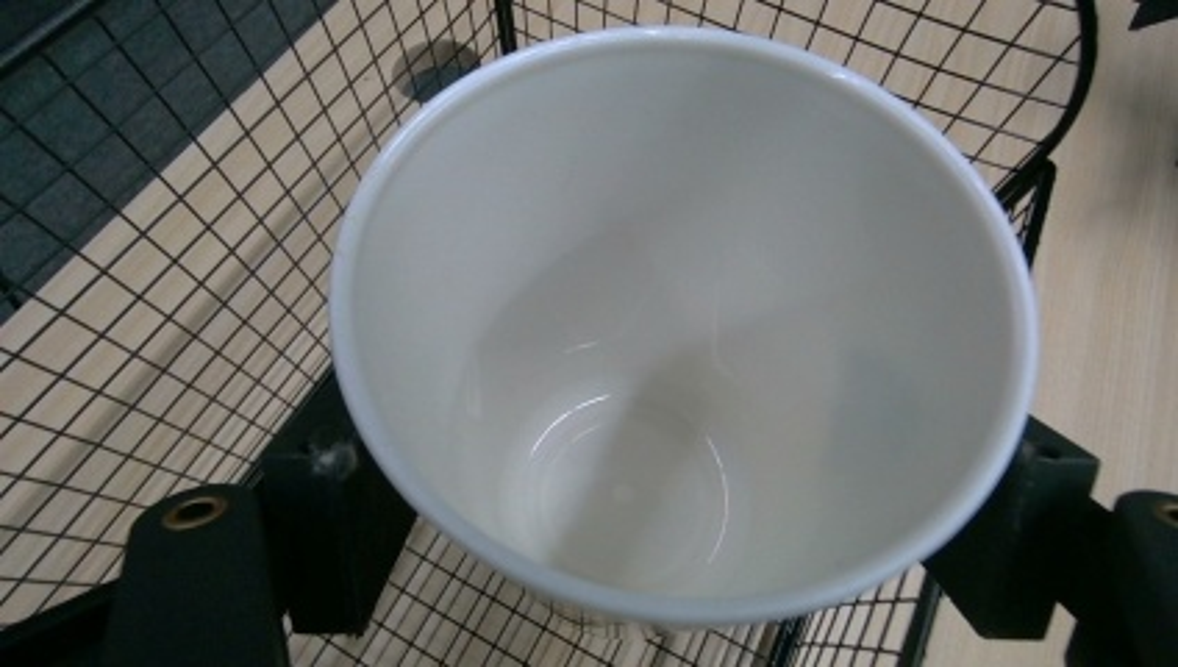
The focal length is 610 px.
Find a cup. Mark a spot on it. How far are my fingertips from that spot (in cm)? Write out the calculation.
Where the fingertips would meet: at (640, 373), depth ≈ 11.4 cm
Cup: at (684, 309), depth ≈ 10.4 cm
Forward = object depth − fingertip depth = 10.4 − 11.4 = -1.0 cm
Right of the fingertips ≈ 0.7 cm
Down from the fingertips ≈ -1.2 cm
Total distance = √(forward² + right² + down²) = √((-1.0)² + 0.7² + (-1.2)²) = 1.7 cm
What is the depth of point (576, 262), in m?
0.09
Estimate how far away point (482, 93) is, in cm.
6.2
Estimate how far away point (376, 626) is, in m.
0.21
